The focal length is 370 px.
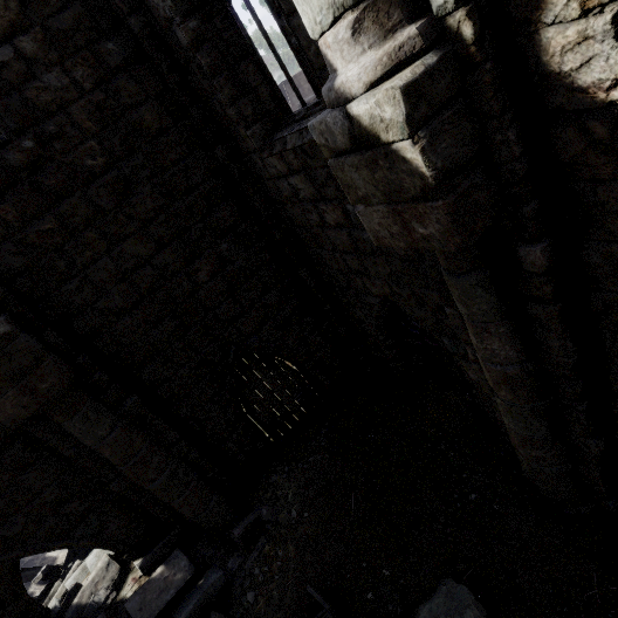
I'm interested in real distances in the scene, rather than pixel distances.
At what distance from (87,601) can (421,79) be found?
9629 mm

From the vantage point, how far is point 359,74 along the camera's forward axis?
2.28 m

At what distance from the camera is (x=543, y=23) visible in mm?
1971

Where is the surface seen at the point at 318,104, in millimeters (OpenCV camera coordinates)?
(117, -2392, 4226)

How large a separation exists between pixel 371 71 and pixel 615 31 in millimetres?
1198

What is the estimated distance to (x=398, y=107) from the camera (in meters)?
2.11

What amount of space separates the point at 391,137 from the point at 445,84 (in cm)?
42

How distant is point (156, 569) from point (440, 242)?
7869 millimetres

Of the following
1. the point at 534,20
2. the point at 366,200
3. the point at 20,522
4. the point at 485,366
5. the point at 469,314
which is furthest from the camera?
the point at 20,522

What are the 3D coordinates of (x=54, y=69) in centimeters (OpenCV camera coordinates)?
(-354, -335, 495)

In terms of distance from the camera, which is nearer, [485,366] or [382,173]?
[382,173]

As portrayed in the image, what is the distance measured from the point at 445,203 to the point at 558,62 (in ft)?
3.05

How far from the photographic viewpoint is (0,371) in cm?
488

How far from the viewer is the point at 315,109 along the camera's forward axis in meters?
4.23

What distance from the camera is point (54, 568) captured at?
987 cm

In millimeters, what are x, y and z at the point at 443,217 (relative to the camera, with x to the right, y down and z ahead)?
(914, -641, 2547)

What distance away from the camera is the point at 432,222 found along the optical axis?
8.76 feet

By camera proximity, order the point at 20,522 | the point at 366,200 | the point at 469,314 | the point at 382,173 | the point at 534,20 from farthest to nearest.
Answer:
the point at 20,522 > the point at 469,314 > the point at 366,200 > the point at 382,173 > the point at 534,20

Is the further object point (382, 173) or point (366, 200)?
point (366, 200)

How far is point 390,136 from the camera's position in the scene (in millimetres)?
2312

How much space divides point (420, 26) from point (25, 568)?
1430cm

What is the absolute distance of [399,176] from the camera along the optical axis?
2547mm

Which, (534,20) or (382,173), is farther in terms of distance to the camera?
(382,173)
